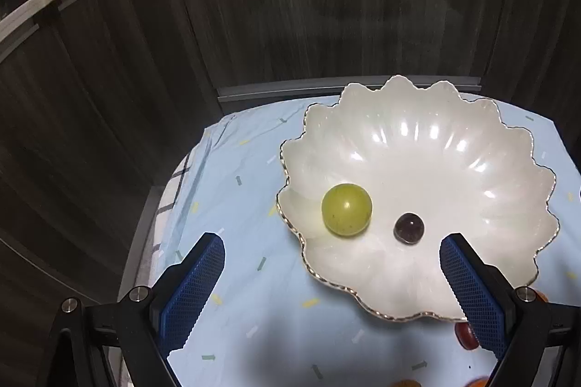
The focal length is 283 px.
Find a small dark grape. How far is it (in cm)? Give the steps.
Location: (408, 226)
Endpoints: (402, 243), (416, 214)
Apparent size = √((416 - 402)² + (243 - 214)²) = 32 px
Actual size ≈ 3.0 cm
Distance = focal length · actual size / apparent size = 283 · 3.0 / 32 = 26.5 cm
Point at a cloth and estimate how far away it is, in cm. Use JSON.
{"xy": [252, 213], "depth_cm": 29.9}
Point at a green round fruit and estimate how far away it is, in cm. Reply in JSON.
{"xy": [347, 210], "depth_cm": 24.9}
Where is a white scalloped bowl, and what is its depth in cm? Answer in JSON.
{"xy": [450, 158], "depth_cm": 32.8}
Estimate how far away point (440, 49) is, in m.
0.493
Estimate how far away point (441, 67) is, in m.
0.524
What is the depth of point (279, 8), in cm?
43.1
